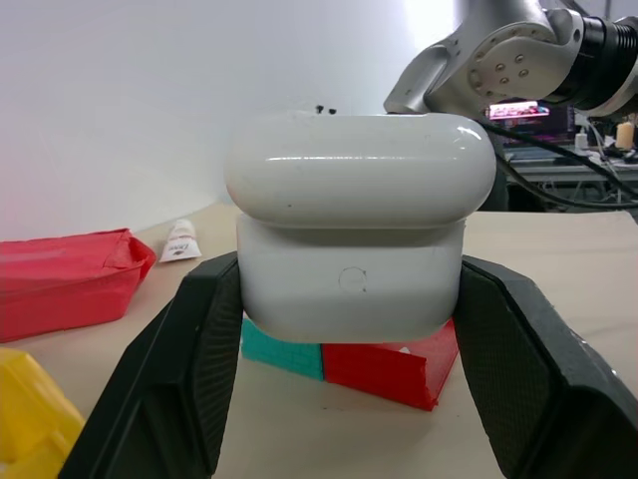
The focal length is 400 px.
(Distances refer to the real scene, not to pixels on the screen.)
Measure the point at (459, 239) to the point at (627, 25), straight line. -> 26.3 centimeters
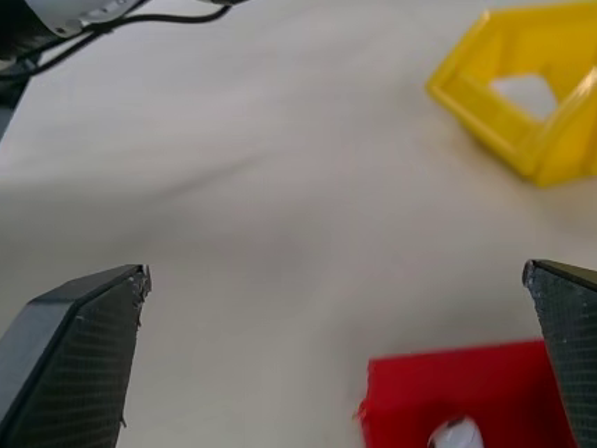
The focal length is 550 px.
Measure the point at (593, 438) to the point at (54, 441), straight line. -> 7.4 centimeters
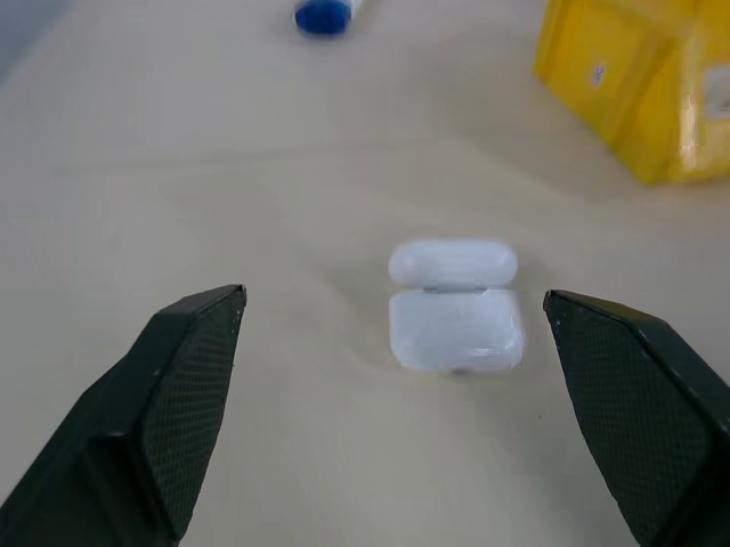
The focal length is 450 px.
Measure the point at (716, 176) to the point at (341, 33), straight line. -> 31.5 centimeters
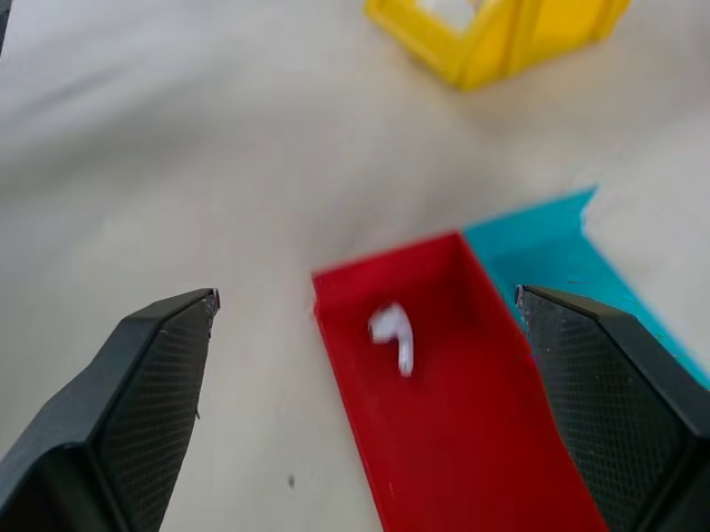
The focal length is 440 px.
Measure the point at (300, 364) to the point at (405, 29), straight line. -> 26.3 centimeters
